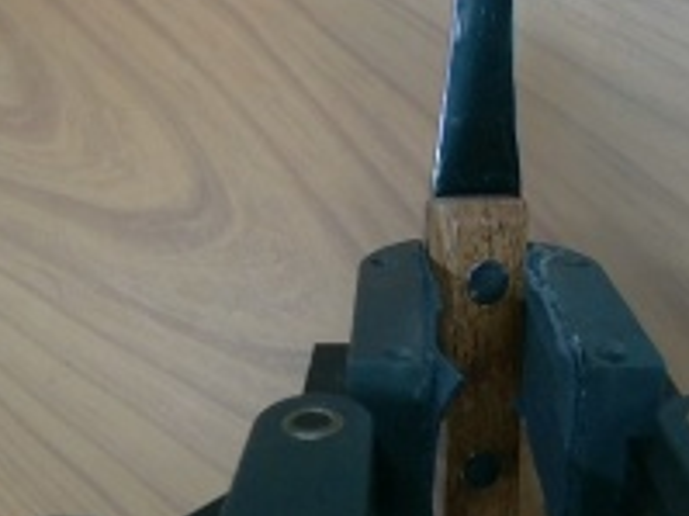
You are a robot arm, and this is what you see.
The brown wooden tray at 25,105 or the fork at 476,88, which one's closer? fork
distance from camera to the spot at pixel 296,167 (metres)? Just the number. 0.149
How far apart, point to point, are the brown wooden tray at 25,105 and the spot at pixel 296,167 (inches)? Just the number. 2.6
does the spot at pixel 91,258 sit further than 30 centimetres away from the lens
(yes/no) No.
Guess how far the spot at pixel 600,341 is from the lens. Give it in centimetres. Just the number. 7.4
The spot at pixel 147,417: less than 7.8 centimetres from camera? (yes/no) No.
